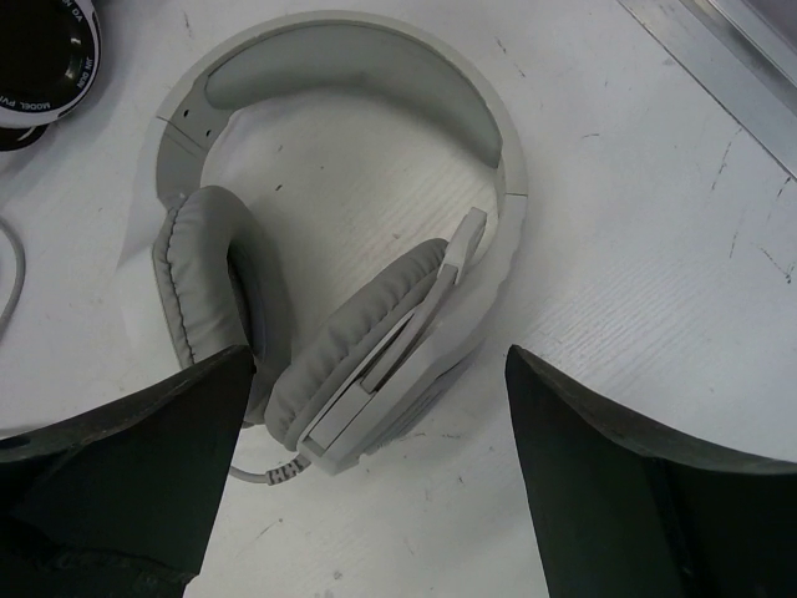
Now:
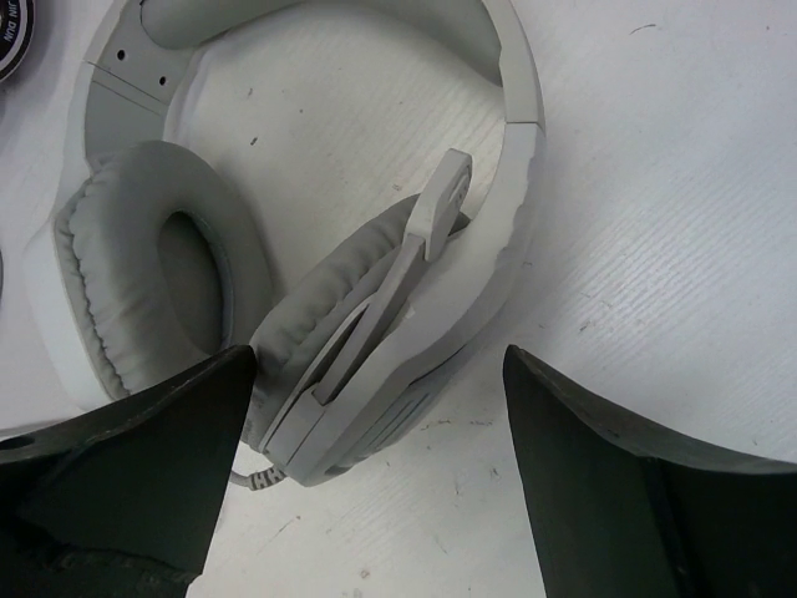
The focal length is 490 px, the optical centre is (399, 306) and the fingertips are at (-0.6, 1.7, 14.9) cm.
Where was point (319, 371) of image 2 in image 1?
[367, 367]
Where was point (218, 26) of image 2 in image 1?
[262, 97]
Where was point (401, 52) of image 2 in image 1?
[406, 131]
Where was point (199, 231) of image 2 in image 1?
[234, 260]
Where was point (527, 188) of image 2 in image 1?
[519, 240]
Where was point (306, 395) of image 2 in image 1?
[355, 386]
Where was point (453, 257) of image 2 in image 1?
[470, 284]
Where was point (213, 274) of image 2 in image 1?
[243, 297]
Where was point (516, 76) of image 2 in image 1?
[512, 161]
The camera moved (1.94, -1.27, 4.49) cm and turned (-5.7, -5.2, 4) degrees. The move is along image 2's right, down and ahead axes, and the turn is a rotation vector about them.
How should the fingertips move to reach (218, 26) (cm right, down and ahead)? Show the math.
Same point in image 1: (262, 97)
Lens distortion: small
With the camera's turn undone = (262, 97) rotated by (5.7, 5.2, -4) degrees = (287, 51)
Parallax in x = 287 - 218 = 69 px
Pixels from centre = 287 - 399 = -112 px
Depth = (focal length × move right - pixels from centre × move ahead) / parallax = (490 × 1.94 - (-112) × 4.49) / 69 = (950.6 - (-502.88)) / 69 = 1453.48 / 69 = 21.1 cm
Right of the camera ≈ -7.9 cm
Down from the camera ≈ -12.3 cm
From the fingertips = (right, down, depth) - fingertips = (-7.9, -12.3, 21.1) - (-0.6, 1.7, 14.9) = (-7.3, -14.0, 6.2) cm
Is that point where the fingertips would close? no
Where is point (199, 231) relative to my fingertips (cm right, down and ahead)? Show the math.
Same point in image 1: (234, 260)
Lens distortion: small
With the camera's turn undone = (234, 260) rotated by (5.7, 5.2, -4) degrees = (276, 222)
Parallax in x = 276 - 199 = 77 px
Pixels from centre = 276 - 399 = -123 px
Depth = (focal length × move right - pixels from centre × move ahead) / parallax = (490 × 1.94 - (-123) × 4.49) / 77 = (950.6 - (-552.27)) / 77 = 1502.87 / 77 = 19.5 cm
Right of the camera = (x - centre x) × depth / focal length = (199 - 399) × 19.5 / 490 = -8.0 cm
Down from the camera = (y - centre y) × depth / focal length = (231 - 306) × 19.5 / 490 = -3.0 cm
From the fingertips = (right, down, depth) - fingertips = (-8.0, -3.0, 19.5) - (-0.6, 1.7, 14.9) = (-7.4, -4.7, 4.6) cm
Is that point where the fingertips would close? no
